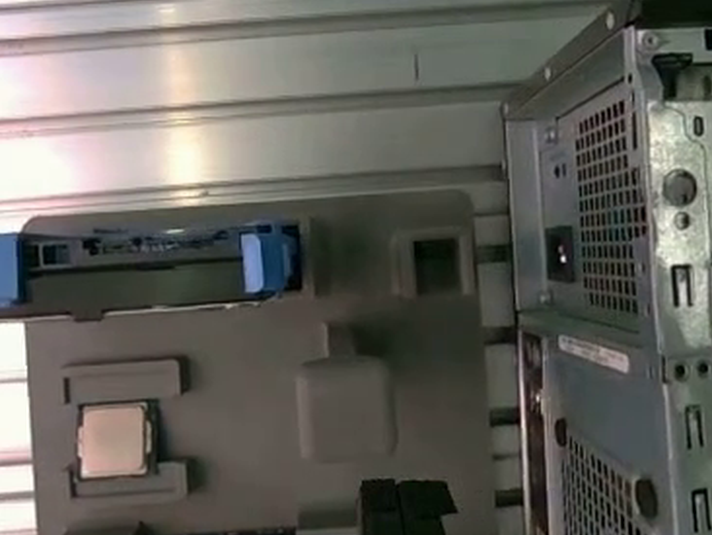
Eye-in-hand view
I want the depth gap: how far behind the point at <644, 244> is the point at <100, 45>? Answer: 16.1 centimeters.
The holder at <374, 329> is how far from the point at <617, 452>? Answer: 14.8 centimeters.
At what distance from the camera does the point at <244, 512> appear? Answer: 37.2 centimeters.
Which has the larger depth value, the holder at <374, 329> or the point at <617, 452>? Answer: The holder at <374, 329>.
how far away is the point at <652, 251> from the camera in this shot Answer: 20.9 centimeters.
